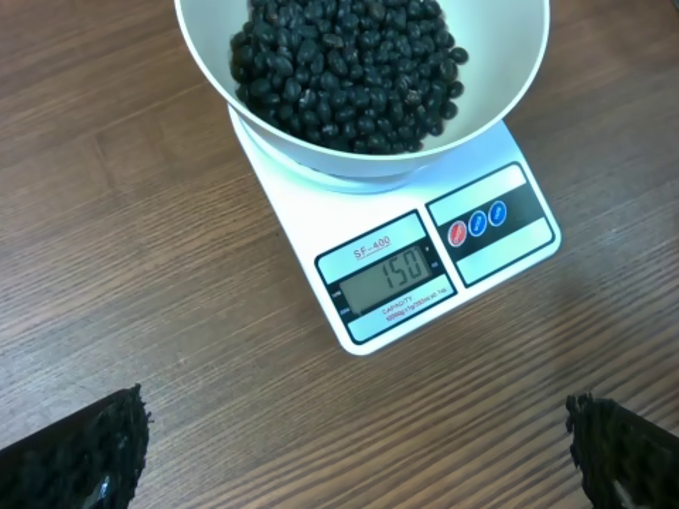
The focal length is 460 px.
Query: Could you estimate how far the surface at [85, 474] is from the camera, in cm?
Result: 7.9 cm
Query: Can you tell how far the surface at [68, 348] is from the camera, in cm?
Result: 26.5 cm
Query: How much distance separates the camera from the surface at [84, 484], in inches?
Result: 3.2 in
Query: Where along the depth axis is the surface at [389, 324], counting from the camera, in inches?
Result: 10.2 in
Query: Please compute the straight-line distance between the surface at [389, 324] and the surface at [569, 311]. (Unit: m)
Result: 0.121 m
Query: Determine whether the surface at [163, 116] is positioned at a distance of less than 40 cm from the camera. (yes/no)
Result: yes
